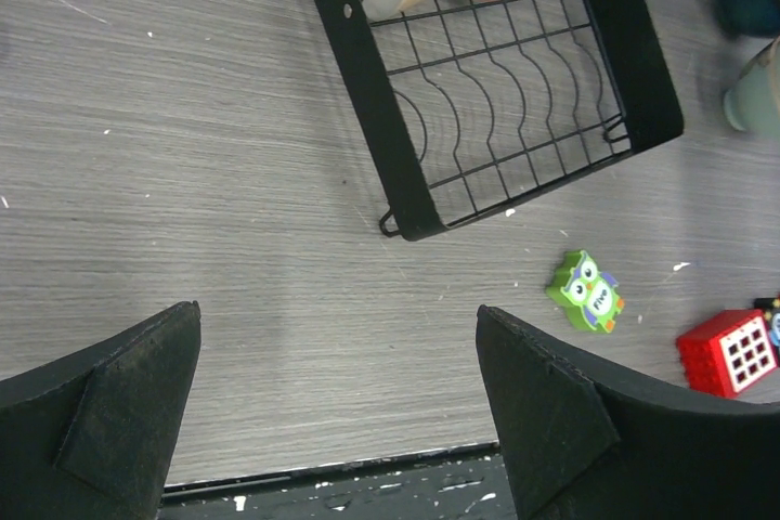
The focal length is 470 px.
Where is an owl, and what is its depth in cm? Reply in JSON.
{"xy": [582, 287], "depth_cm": 40.6}
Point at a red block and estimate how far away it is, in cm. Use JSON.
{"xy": [725, 349], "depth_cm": 45.1}
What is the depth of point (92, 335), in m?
0.274
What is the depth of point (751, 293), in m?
0.534
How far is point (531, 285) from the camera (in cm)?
40.7
